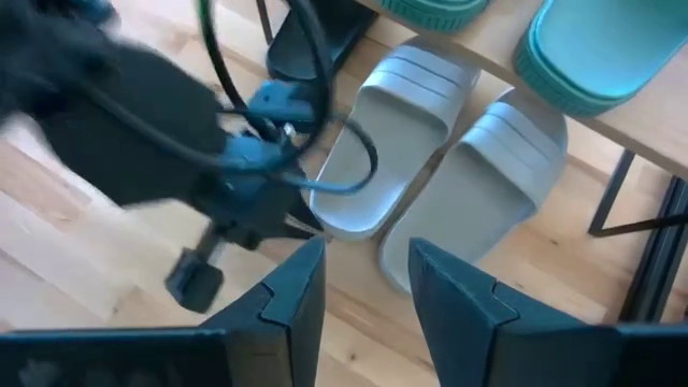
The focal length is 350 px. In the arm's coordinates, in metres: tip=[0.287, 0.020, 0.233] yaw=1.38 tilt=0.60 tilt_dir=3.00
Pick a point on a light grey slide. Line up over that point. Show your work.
Light grey slide: pixel (387, 141)
Where the gripper would land: (362, 271)
Error right in the picture ≈ 0.027 m
Error up in the picture ≈ 0.127 m
Picture right, in the arm's axes = (cos(yaw), sin(yaw)) = (cos(1.38), sin(1.38)) = (0.190, 0.982)
Picture up, in the arm's axes = (-sin(yaw), cos(yaw)) = (-0.982, 0.190)
Move = error right · picture right + error up · picture up = 0.027 · (0.190, 0.982) + 0.127 · (-0.982, 0.190) = (-0.120, 0.051) m
Target = tip + move = (0.287, 0.020) + (-0.120, 0.051) = (0.167, 0.071) m
Distance to move = √((-0.120)² + 0.051²) = 0.130 m
Lined up to begin with (within 0.02 m)? 0.130 ≥ 0.02, so no
